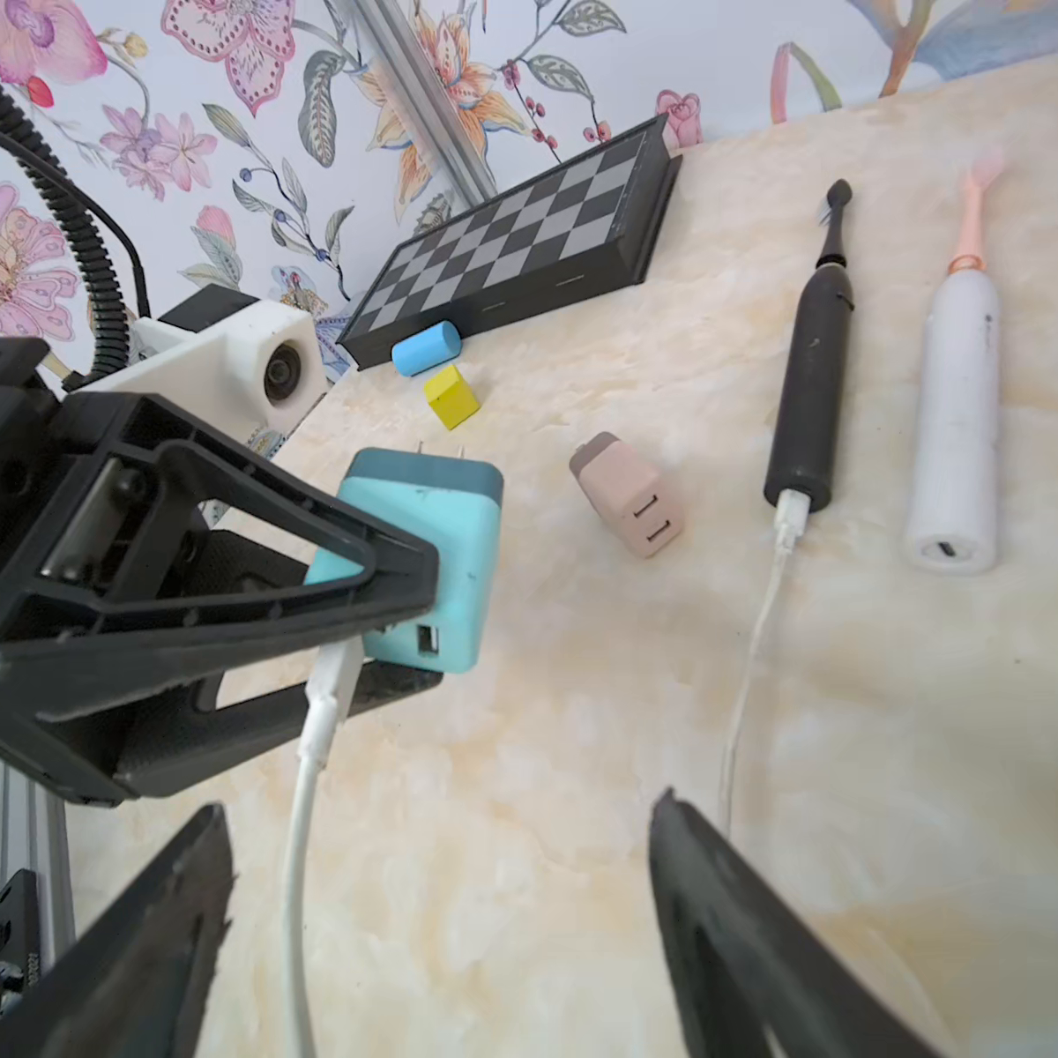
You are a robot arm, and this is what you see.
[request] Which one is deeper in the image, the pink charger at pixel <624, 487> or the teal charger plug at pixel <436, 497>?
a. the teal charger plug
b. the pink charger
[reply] b. the pink charger
